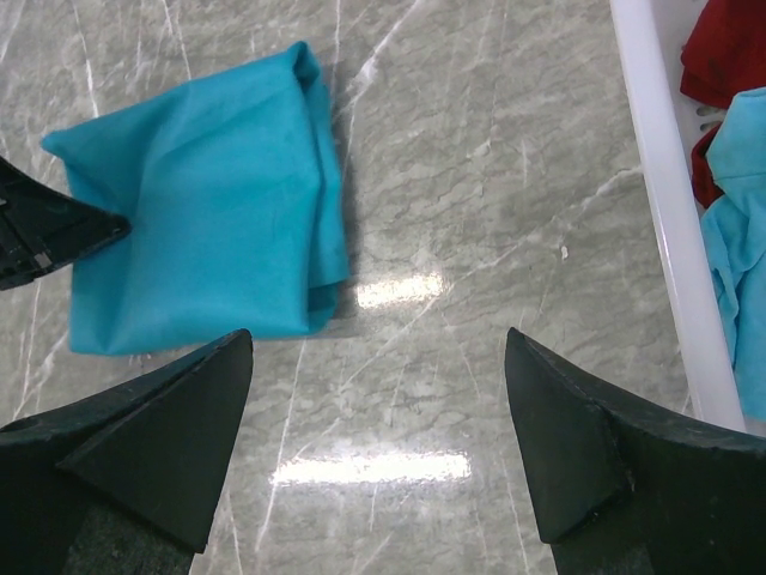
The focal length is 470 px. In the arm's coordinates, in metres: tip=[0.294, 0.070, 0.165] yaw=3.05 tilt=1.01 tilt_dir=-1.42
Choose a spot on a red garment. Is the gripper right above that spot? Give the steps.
Red garment: pixel (724, 50)
Going straight down, the gripper lands at: (477, 336)
Gap right in the image ~ 0.135 m
Gap up in the image ~ 0.145 m
Image right, in the arm's axes = (cos(yaw), sin(yaw)) = (cos(3.05), sin(3.05)) = (-0.996, 0.091)
Image up, in the arm's axes = (-sin(yaw), cos(yaw)) = (-0.091, -0.996)
Move = gap right * image right + gap up * image up = 0.135 * (-0.996, 0.091) + 0.145 * (-0.091, -0.996) = (-0.148, -0.132) m
New position = tip + move = (0.294, 0.070) + (-0.148, -0.132) = (0.146, -0.062) m
Distance to move = sqrt((-0.148)**2 + (-0.132)**2) = 0.198 m
Lined up (within 0.02 m)? 0.198 >= 0.02, so no
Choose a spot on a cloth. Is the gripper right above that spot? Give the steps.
Cloth: pixel (219, 168)
Going straight down, the gripper lands at: (477, 336)
Gap right in the image ~ -0.177 m
Gap up in the image ~ 0.119 m
Image right, in the arm's axes = (cos(yaw), sin(yaw)) = (cos(3.05), sin(3.05)) = (-0.996, 0.091)
Image up, in the arm's axes = (-sin(yaw), cos(yaw)) = (-0.091, -0.996)
Move = gap right * image right + gap up * image up = -0.177 * (-0.996, 0.091) + 0.119 * (-0.091, -0.996) = (0.165, -0.135) m
New position = tip + move = (0.294, 0.070) + (0.165, -0.135) = (0.459, -0.065) m
Distance to move = sqrt(0.165**2 + (-0.135)**2) = 0.213 m
Lined up (within 0.02 m)? 0.213 >= 0.02, so no
